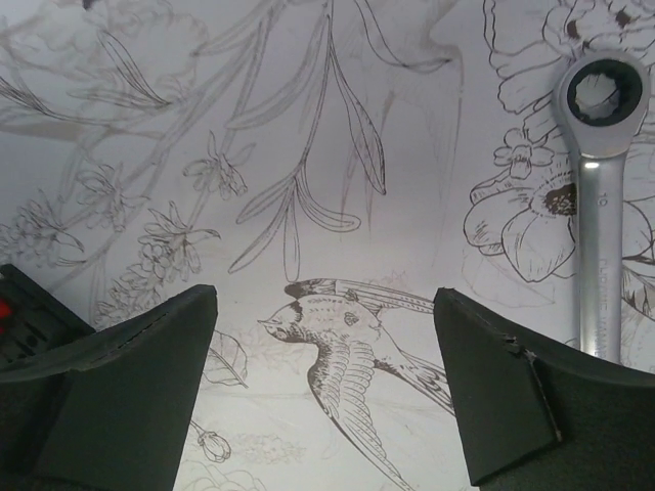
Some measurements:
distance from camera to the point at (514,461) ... 87 mm
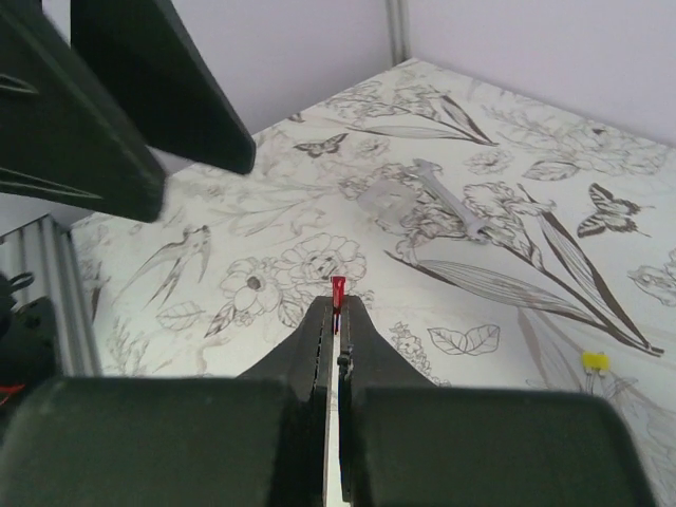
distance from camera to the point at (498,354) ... 374 mm
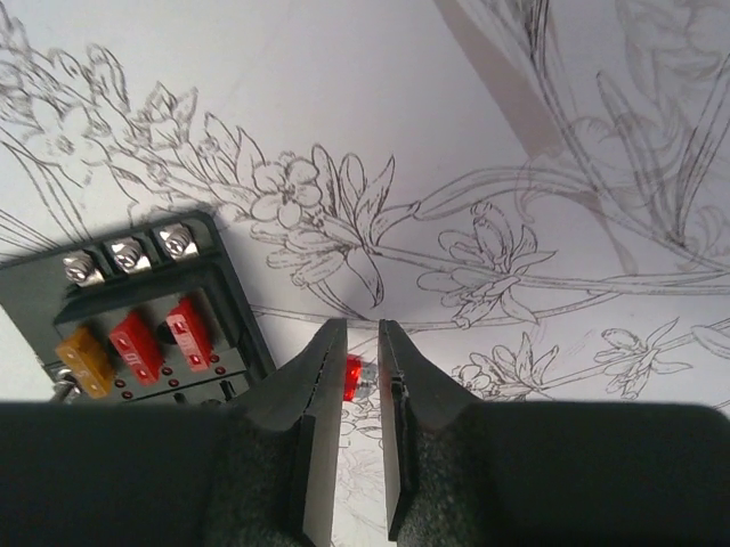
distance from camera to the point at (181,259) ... 134 mm
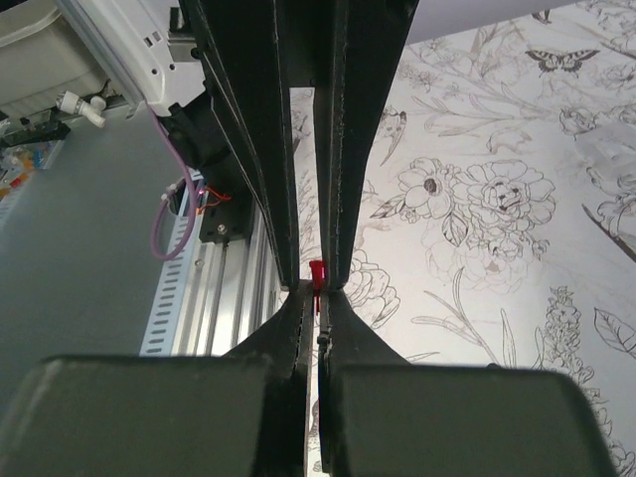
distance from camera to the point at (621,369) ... 309 mm
